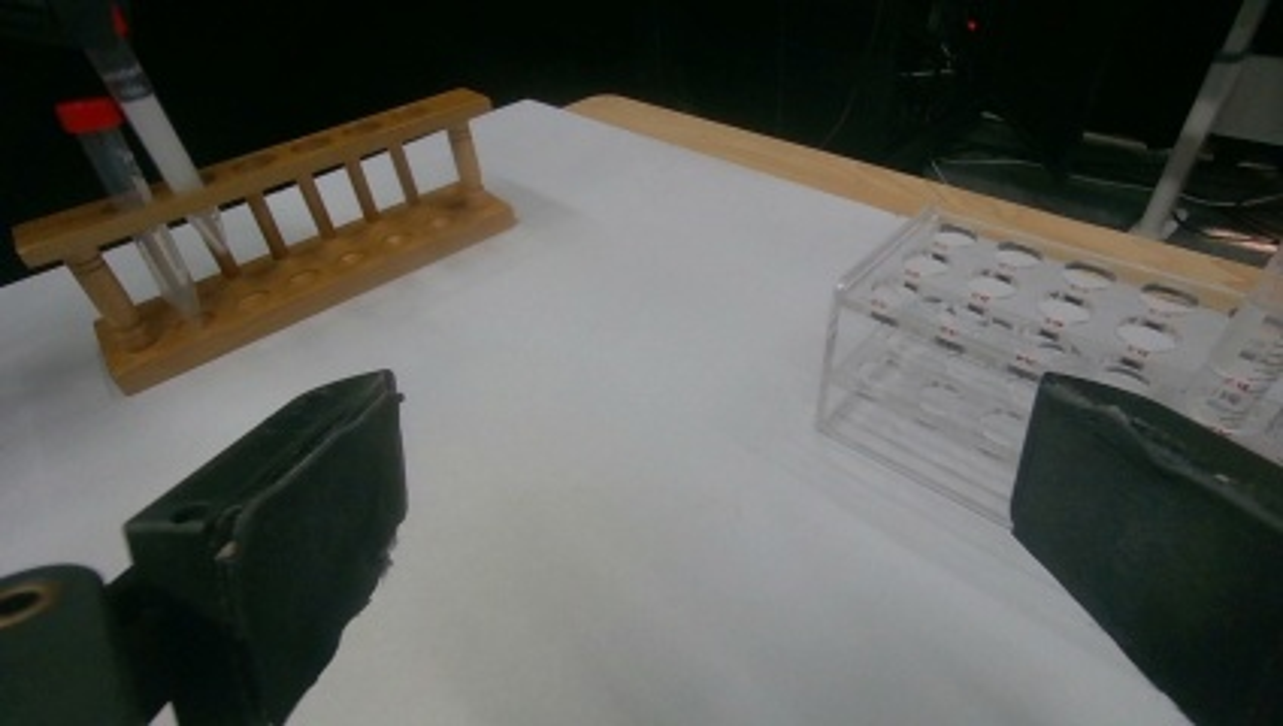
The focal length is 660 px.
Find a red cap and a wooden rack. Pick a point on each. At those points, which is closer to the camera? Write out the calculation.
Red cap: at (86, 113), depth ≈ 28.7 cm
Wooden rack: at (264, 294), depth ≈ 38.0 cm
Comparison: 28.7 < 38.0
Closer: red cap
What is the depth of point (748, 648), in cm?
21.0
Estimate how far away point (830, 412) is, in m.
0.284
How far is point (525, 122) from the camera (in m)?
0.598
